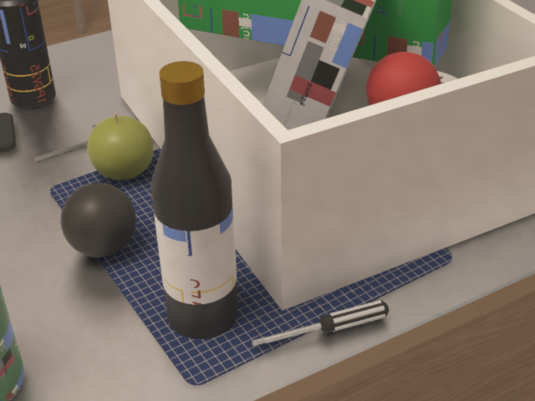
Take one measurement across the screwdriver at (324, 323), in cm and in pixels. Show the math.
Real size ≈ 11.6 cm
Opposite edges: (253, 343), (387, 307)
Size in pixels = √((387 - 253)² + (343 - 307)²) = 139 px
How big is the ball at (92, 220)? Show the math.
Real size ≈ 6.5 cm
Opposite edges: (60, 220), (135, 220)
Size in pixels = 135 - 60 = 75 px
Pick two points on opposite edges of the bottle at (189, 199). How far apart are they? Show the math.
Real size ≈ 5.8 cm
Opposite edges: (153, 202), (232, 197)
Size in pixels = √((232 - 153)² + (202 - 197)²) = 79 px
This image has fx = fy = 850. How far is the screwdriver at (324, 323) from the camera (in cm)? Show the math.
Distance from the camera = focal length · real size / size in pixels = 850 · 11.6 / 139 = 70.9 cm
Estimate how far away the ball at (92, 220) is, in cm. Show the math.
Distance from the camera = focal length · real size / size in pixels = 850 · 6.5 / 75 = 73.7 cm
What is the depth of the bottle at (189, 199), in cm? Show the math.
Distance from the camera = focal length · real size / size in pixels = 850 · 5.8 / 79 = 62.4 cm
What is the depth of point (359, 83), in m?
1.011
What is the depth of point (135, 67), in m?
0.911
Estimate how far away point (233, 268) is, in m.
0.677
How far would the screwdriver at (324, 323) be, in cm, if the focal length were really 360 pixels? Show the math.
Distance from the camera = focal length · real size / size in pixels = 360 · 11.6 / 139 = 30.0 cm
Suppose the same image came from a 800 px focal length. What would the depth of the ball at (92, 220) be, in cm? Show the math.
Distance from the camera = focal length · real size / size in pixels = 800 · 6.5 / 75 = 69.3 cm
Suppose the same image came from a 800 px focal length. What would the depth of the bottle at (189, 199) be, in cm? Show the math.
Distance from the camera = focal length · real size / size in pixels = 800 · 5.8 / 79 = 58.7 cm
